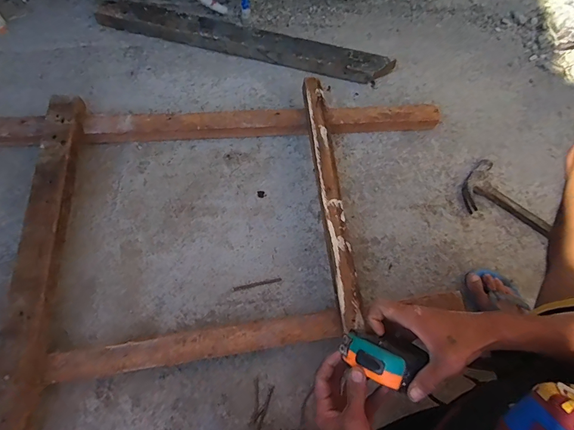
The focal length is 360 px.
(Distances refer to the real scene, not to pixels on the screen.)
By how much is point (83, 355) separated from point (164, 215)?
307 millimetres

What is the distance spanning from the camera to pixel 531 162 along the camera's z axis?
2.837 feet

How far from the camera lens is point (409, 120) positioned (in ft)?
2.75

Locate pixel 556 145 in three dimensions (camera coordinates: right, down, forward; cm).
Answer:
(65.3, -17.0, 88.7)

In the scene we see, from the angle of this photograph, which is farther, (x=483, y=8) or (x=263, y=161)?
(x=483, y=8)

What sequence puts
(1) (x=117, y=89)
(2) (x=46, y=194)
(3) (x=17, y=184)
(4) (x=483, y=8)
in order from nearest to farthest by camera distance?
(2) (x=46, y=194) < (3) (x=17, y=184) < (1) (x=117, y=89) < (4) (x=483, y=8)

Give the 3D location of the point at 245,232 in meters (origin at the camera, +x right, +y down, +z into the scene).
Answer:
(-0.090, 0.038, 0.777)

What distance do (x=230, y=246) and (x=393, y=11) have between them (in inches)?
31.28

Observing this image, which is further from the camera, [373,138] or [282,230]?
[373,138]

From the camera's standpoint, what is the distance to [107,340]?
680 mm

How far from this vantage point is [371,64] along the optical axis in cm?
90.7

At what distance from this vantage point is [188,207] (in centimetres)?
79.0

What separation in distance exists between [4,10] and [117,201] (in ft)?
2.25

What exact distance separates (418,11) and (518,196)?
22.57 inches

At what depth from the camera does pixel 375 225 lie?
79.7 cm

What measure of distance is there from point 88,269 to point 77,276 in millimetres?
23

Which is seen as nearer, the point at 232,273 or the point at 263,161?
the point at 232,273

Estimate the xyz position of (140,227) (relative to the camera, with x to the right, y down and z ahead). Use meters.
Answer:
(-0.317, 0.028, 0.771)

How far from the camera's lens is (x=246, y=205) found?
31.46 inches

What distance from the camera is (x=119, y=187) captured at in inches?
31.55

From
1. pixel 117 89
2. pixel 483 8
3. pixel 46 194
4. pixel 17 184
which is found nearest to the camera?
pixel 46 194

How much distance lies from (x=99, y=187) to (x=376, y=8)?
0.87m

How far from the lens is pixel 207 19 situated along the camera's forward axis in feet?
3.10
